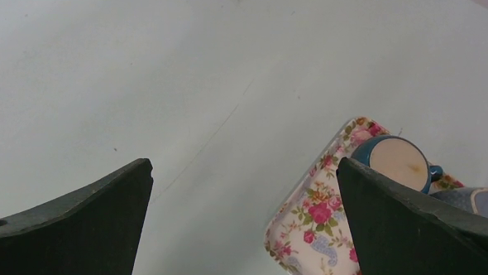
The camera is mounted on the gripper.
Horizontally in the image, the blue mug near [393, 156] is, relative to the floral tray near [308, 238], to the right.
Toward the blue mug, the floral tray near [308, 238] must move in the image in this vertical direction: up.
